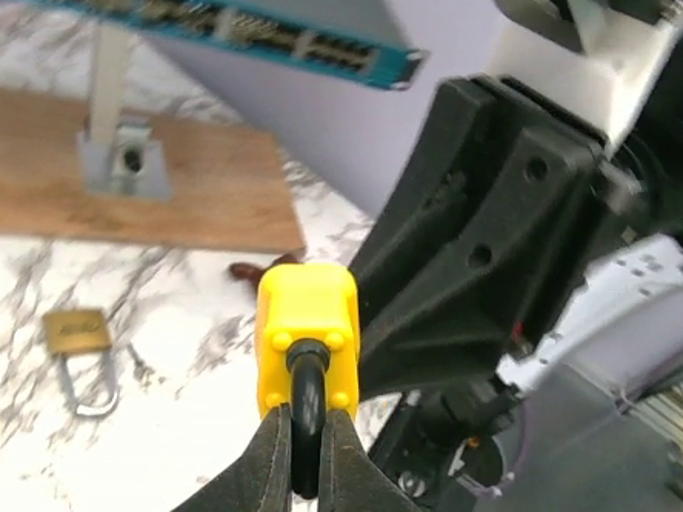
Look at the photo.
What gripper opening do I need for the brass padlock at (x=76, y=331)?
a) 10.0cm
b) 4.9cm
b
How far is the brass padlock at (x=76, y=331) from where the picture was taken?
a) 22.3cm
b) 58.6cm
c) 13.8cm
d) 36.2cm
b
